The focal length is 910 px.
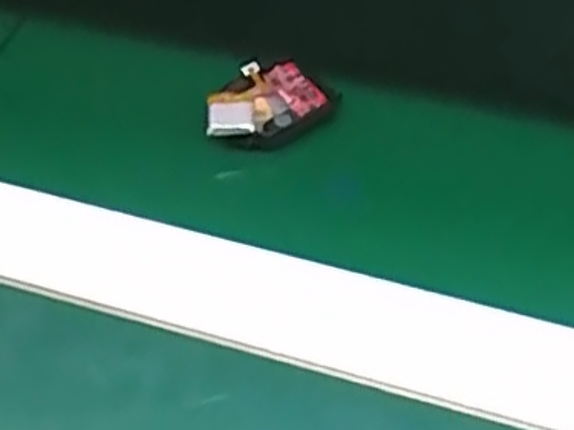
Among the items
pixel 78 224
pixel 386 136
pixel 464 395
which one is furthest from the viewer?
pixel 386 136

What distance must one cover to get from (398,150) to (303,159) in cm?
4.0

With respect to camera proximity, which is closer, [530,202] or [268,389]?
[268,389]

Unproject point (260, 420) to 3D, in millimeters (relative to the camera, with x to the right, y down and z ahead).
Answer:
(-8, 67, 297)

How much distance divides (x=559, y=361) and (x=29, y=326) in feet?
0.590

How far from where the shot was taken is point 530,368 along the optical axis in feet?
1.001

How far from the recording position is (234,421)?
0.297 metres

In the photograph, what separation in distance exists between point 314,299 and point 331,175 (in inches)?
3.02

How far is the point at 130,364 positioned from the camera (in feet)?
1.006

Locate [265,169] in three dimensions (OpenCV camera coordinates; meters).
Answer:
(-0.009, -0.019, 0.373)

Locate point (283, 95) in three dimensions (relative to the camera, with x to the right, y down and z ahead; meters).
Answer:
(-0.001, -0.050, 0.380)

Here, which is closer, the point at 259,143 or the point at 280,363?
the point at 280,363

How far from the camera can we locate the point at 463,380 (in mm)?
301

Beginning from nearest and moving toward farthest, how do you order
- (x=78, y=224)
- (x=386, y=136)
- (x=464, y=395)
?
(x=464, y=395) → (x=78, y=224) → (x=386, y=136)

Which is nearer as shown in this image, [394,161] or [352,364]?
[352,364]

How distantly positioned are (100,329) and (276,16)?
65.5cm

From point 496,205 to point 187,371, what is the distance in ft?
0.495

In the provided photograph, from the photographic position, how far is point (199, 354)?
1.016 ft

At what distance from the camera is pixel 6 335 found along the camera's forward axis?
0.312m

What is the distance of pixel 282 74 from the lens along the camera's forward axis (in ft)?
1.262

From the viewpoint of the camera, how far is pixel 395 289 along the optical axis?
0.323 m

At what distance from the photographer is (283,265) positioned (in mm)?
326

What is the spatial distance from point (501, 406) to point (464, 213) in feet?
0.352
